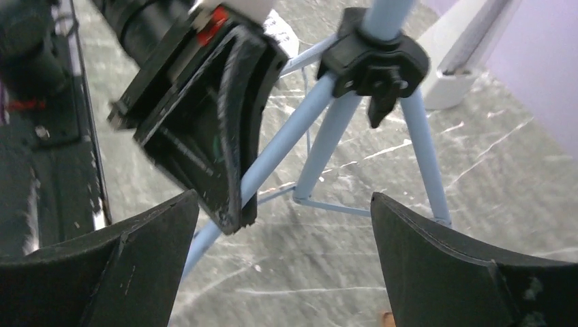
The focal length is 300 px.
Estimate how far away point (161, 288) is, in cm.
10.9
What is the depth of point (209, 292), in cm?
31.2
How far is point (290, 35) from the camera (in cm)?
53.9
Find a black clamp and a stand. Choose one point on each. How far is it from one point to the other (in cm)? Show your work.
Black clamp: pixel (379, 68), depth ≈ 14.9 cm
Stand: pixel (386, 15), depth ≈ 14.3 cm
Difference across the image ≈ 2.4 cm
Depth difference = 14.9 - 14.3 = 0.6 cm
Total distance = √(difference across the image² + depth difference²) = √(2.4² + 0.6²) = 2.5 cm
